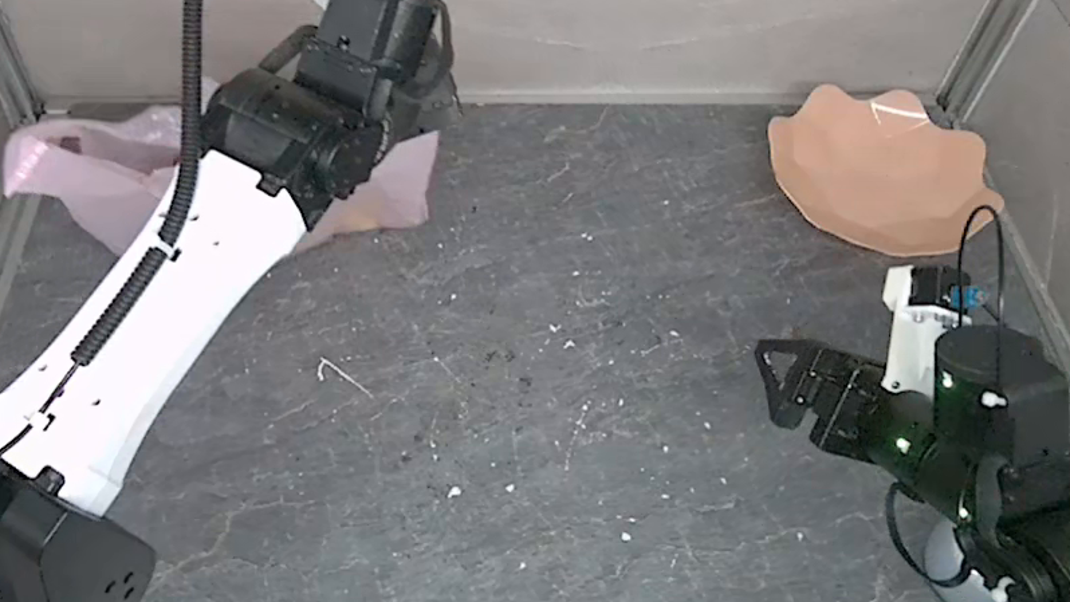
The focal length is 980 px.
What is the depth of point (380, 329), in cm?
102.5
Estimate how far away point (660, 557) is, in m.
0.875
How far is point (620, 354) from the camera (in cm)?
100.6
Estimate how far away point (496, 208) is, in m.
1.124
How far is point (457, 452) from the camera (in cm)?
93.7
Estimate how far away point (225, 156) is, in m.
0.510
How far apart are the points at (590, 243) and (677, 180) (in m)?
0.146
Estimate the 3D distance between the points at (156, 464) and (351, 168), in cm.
52.7
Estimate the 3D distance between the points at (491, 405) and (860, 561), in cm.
36.0
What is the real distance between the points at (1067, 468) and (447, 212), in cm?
67.0
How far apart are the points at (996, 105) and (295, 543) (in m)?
0.987
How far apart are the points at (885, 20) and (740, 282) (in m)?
0.380
